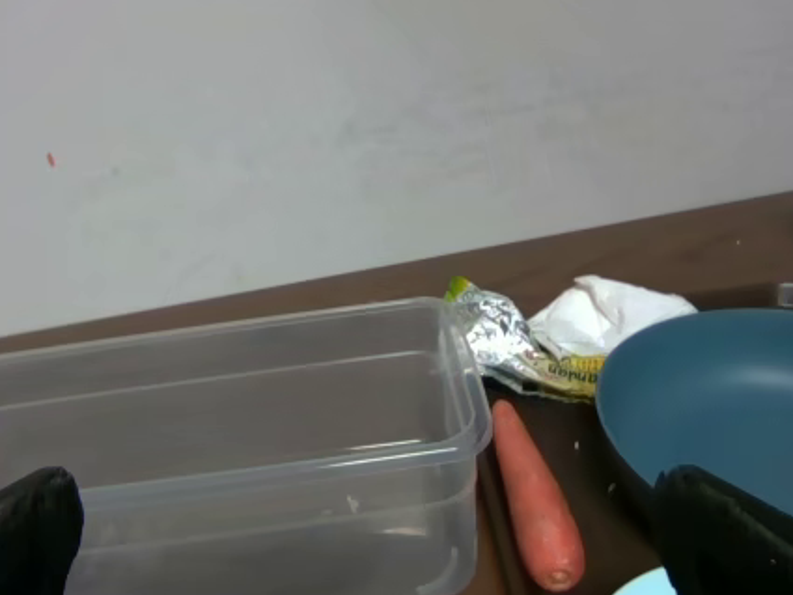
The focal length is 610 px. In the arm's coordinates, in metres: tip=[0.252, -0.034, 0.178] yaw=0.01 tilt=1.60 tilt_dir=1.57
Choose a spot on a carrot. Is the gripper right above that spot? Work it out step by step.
Carrot: pixel (542, 517)
Spot straight below the gripper: below the image
Gap right in the image ≈ 0.063 m
Gap up in the image ≈ 0.138 m
Image right, in the arm's axes = (cos(yaw), sin(yaw)) = (cos(0.01), sin(0.01)) = (1.000, 0.010)
Image up, in the arm's axes = (-sin(yaw), cos(yaw)) = (-0.010, 1.000)
Move = gap right * image right + gap up * image up = 0.063 * (1.000, 0.010) + 0.138 * (-0.010, 1.000) = (0.062, 0.139) m
Target = tip + move = (0.252, -0.034) + (0.062, 0.139) = (0.314, 0.105) m
Length of the move = sqrt(0.062^2 + 0.139^2) = 0.152 m
Lined up (within 0.02 m)? 0.152 >= 0.02, so no
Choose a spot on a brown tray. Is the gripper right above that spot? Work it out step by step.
Brown tray: pixel (562, 424)
Spot straight below the gripper: below the image
Gap right in the image ≈ 0.100 m
Gap up in the image ≈ 0.231 m
Image right, in the arm's axes = (cos(yaw), sin(yaw)) = (cos(0.01), sin(0.01)) = (1.000, 0.010)
Image up, in the arm's axes = (-sin(yaw), cos(yaw)) = (-0.010, 1.000)
Move = gap right * image right + gap up * image up = 0.100 * (1.000, 0.010) + 0.231 * (-0.010, 1.000) = (0.098, 0.232) m
Target = tip + move = (0.252, -0.034) + (0.098, 0.232) = (0.350, 0.198) m
Length of the move = sqrt(0.098^2 + 0.232^2) = 0.252 m
Lined up (within 0.02 m)? 0.252 >= 0.02, so no
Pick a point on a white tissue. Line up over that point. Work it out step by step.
White tissue: pixel (603, 310)
Spot straight below the gripper: below the image
Gap right in the image ≈ 0.153 m
Gap up in the image ≈ 0.314 m
Image right, in the arm's axes = (cos(yaw), sin(yaw)) = (cos(0.01), sin(0.01)) = (1.000, 0.010)
Image up, in the arm's axes = (-sin(yaw), cos(yaw)) = (-0.010, 1.000)
Move = gap right * image right + gap up * image up = 0.153 * (1.000, 0.010) + 0.314 * (-0.010, 1.000) = (0.150, 0.316) m
Target = tip + move = (0.252, -0.034) + (0.150, 0.316) = (0.402, 0.282) m
Length of the move = sqrt(0.150^2 + 0.316^2) = 0.350 m
Lined up already (within 0.02 m)? 0.350 >= 0.02, so no
